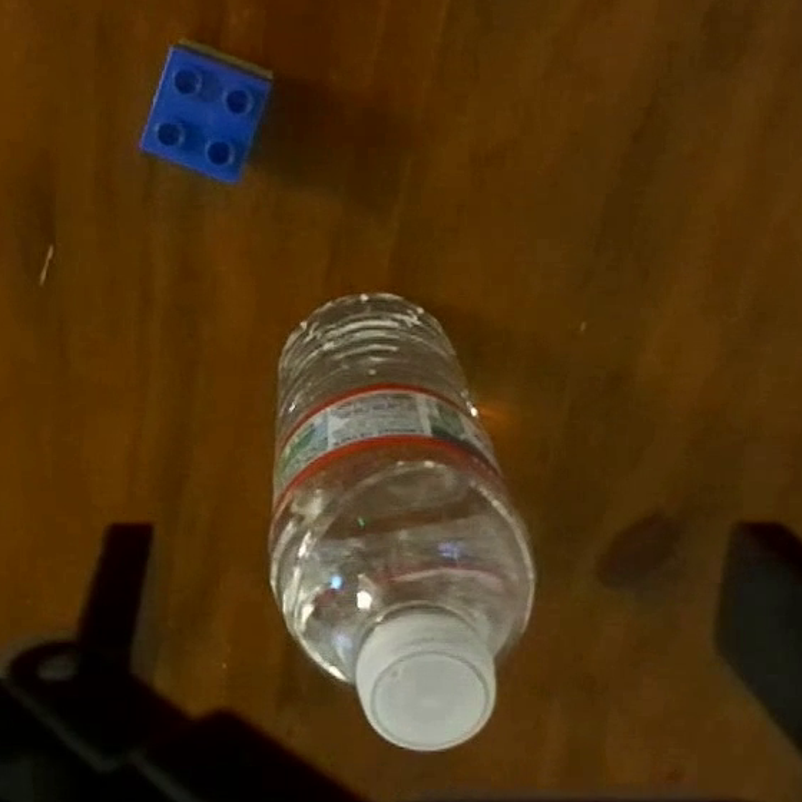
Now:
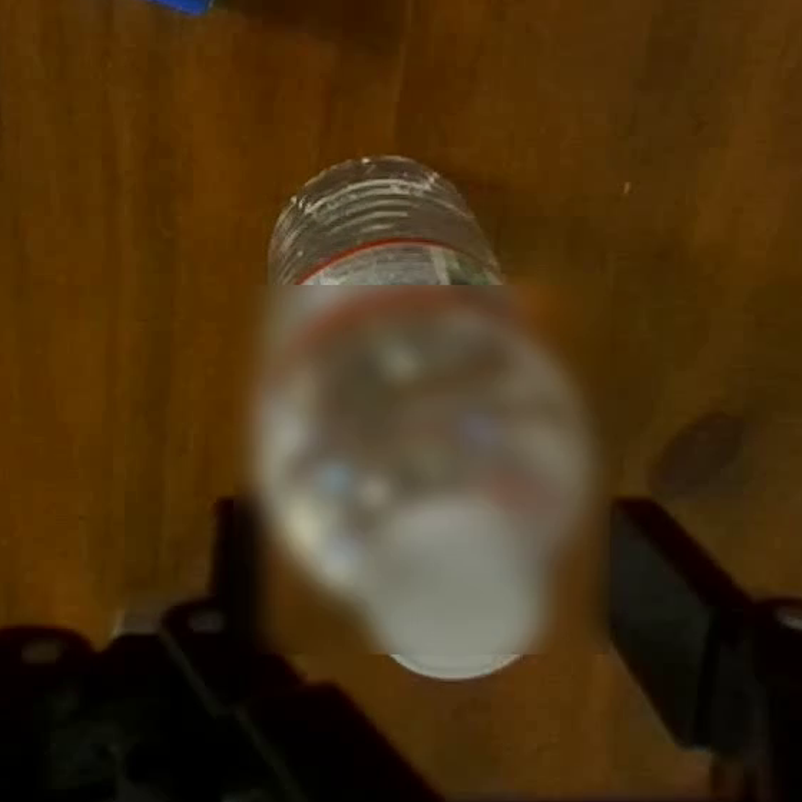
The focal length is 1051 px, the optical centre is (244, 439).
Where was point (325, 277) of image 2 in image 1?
[331, 415]
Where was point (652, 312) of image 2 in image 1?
[602, 430]
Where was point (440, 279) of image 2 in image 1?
[423, 428]
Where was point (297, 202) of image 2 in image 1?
[305, 328]
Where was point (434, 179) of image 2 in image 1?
[420, 313]
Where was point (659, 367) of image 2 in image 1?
[607, 476]
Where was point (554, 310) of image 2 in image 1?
[519, 424]
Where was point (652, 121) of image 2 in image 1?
[605, 273]
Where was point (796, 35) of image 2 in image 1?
[726, 211]
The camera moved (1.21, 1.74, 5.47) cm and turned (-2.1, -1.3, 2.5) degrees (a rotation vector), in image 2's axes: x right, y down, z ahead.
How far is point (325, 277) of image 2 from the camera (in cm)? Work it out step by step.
In image 1: (331, 415)
Lens distortion: small
Corrected for the turn = (331, 415) rotated by (2.1, 1.3, -2.5) degrees = (353, 372)
Disparity in y = 372 - 277 = 95 px
Pixels from centre = 372 - 439 = -67 px
Depth = (focal length * move down - pixels from centre * move ahead) / disparity = (1051 * 1.74 - (-67) * 5.47) / 95 = (1828.74 - (-366.49)) / 95 = 2195.23 / 95 = 23.1 cm
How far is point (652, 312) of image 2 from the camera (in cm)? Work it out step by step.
In image 1: (602, 430)
Lens distortion: small
Corrected for the turn = (602, 430) rotated by (2.1, 1.3, -2.5) degrees = (628, 375)
Disparity in y = 375 - 312 = 63 px
Pixels from centre = 375 - 439 = -64 px
Depth = (focal length * move down - pixels from centre * move ahead) / disparity = (1051 * 1.74 - (-64) * 5.47) / 63 = (1828.74 - (-350.08)) / 63 = 2178.82 / 63 = 34.6 cm
